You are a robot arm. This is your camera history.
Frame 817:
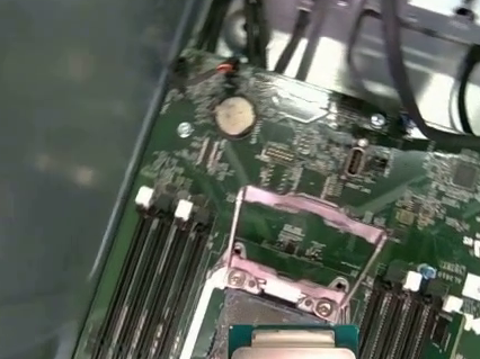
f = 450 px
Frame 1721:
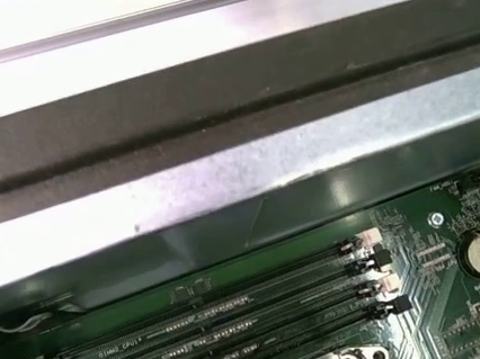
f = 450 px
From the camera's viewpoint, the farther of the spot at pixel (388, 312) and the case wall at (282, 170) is the spot at pixel (388, 312).
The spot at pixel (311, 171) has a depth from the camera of 2 in.
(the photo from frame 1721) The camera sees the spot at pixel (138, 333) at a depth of 7 in.
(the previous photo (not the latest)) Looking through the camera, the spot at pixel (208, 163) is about 9 in away.
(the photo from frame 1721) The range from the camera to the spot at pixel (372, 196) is 7 in.
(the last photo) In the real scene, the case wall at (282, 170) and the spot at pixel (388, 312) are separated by 6 in, point to point.
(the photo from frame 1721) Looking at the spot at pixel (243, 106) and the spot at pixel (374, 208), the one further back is the spot at pixel (374, 208).
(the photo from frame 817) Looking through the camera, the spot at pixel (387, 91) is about 10 in away.
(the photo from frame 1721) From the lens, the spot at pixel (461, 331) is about 8 in away.
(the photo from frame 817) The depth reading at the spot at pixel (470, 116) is 9 in.
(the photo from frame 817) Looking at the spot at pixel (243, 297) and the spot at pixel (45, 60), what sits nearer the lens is the spot at pixel (45, 60).
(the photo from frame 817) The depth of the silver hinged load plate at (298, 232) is 9 in.
